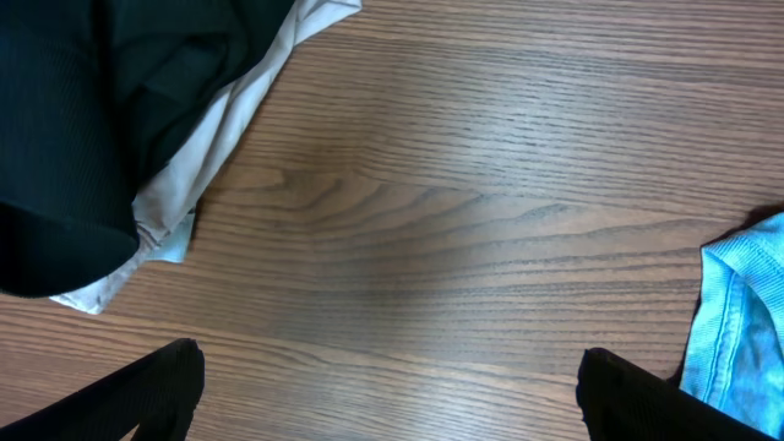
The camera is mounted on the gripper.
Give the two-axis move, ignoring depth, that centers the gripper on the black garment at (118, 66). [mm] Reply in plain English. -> You'd go 106 mm to the left and 59 mm up.
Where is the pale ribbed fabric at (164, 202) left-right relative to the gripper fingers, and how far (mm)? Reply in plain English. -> My estimate is 111 mm to the left.
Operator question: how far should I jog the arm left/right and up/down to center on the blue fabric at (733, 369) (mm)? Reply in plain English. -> The offset is 224 mm to the right and 129 mm down.
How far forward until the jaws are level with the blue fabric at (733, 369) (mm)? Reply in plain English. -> 120 mm forward.
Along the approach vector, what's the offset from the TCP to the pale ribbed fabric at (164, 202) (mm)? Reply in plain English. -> About 107 mm, forward only.
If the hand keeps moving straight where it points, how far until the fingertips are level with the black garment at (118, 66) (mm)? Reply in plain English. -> Looks like 93 mm.
